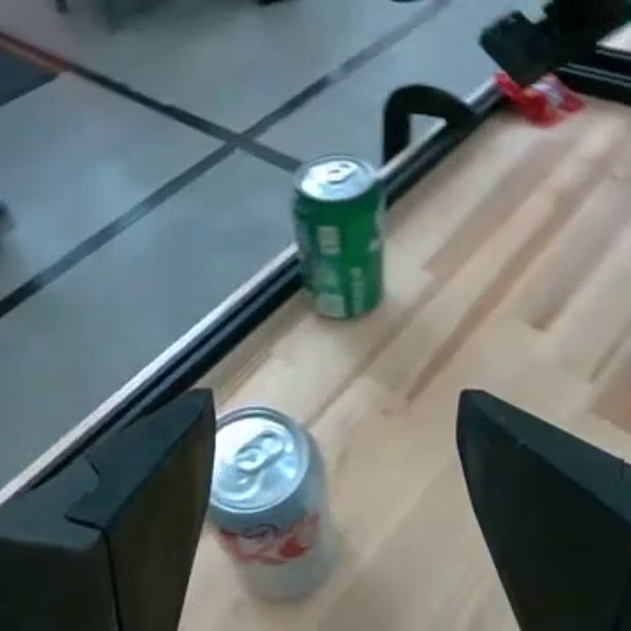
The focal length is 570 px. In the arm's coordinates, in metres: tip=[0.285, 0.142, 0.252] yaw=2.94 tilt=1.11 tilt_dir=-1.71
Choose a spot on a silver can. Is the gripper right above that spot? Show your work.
Silver can: pixel (262, 482)
Where the gripper would land: below the image
Gap right in the image ≈ -0.042 m
Gap up in the image ≈ 0.061 m
Image right, in the arm's axes = (cos(yaw), sin(yaw)) = (cos(2.94), sin(2.94)) = (-0.980, 0.200)
Image up, in the arm's axes = (-sin(yaw), cos(yaw)) = (-0.200, -0.980)
Move = gap right · image right + gap up · image up = -0.042 · (-0.980, 0.200) + 0.061 · (-0.200, -0.980) = (0.029, -0.068) m
New position = tip + move = (0.285, 0.142) + (0.029, -0.068) = (0.314, 0.074) m
Length of the move = √(0.029² + (-0.068)²) = 0.074 m
Lined up (within 0.02 m)? 0.074 ≥ 0.02, so no
